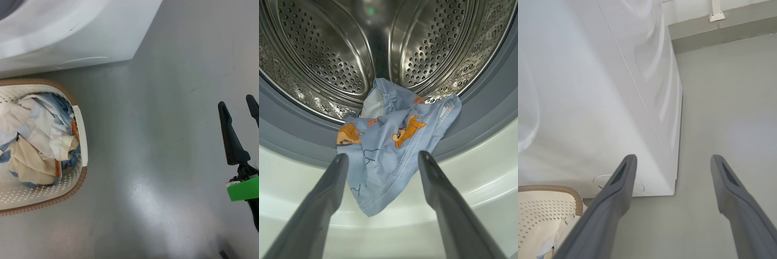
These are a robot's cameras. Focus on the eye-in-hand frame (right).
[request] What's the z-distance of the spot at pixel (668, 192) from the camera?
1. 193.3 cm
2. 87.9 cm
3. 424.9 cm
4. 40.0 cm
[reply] 4
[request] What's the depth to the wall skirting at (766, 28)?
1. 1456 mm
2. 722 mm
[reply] 2
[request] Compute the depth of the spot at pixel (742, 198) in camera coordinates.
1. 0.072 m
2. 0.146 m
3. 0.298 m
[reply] 1
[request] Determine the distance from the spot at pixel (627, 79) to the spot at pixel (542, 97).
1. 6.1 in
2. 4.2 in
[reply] 2
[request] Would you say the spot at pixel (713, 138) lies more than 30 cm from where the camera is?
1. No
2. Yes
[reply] 2
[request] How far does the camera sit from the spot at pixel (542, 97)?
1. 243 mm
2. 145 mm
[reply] 1
